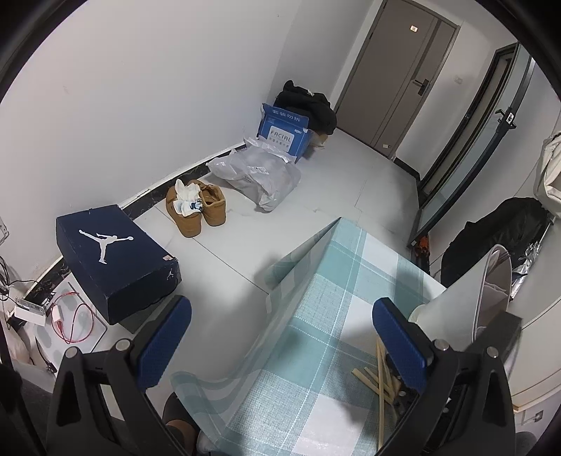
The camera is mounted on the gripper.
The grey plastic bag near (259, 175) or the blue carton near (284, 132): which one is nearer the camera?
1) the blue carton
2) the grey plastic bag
2) the grey plastic bag
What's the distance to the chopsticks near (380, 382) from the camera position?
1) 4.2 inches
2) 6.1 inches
2) 6.1 inches
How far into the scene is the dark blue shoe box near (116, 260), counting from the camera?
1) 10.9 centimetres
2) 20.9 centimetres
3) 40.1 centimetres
3) 40.1 centimetres
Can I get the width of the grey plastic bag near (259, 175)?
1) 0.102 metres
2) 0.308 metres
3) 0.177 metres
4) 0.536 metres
2) 0.308 metres
